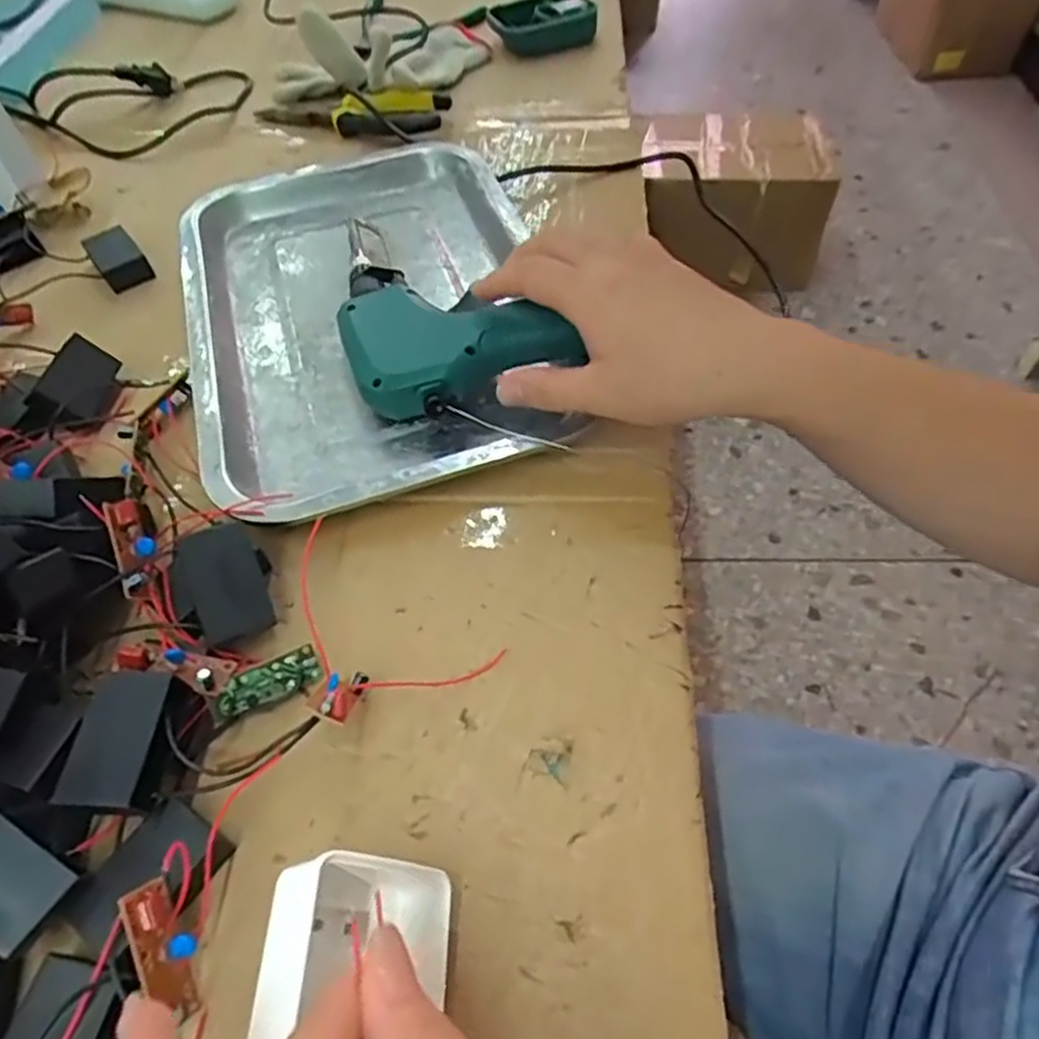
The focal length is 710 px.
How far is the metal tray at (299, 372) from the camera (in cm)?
42.3
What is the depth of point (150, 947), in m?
0.227
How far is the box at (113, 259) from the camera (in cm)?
46.8
